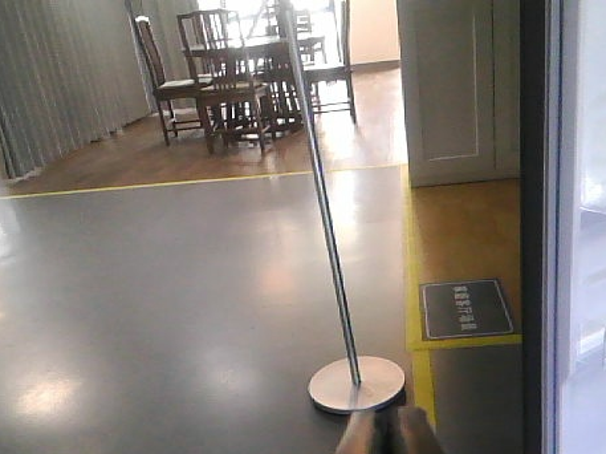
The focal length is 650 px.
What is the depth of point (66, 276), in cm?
298.2
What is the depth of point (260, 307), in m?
2.44
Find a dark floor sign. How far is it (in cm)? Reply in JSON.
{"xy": [460, 308], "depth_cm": 223.7}
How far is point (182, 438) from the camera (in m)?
1.73
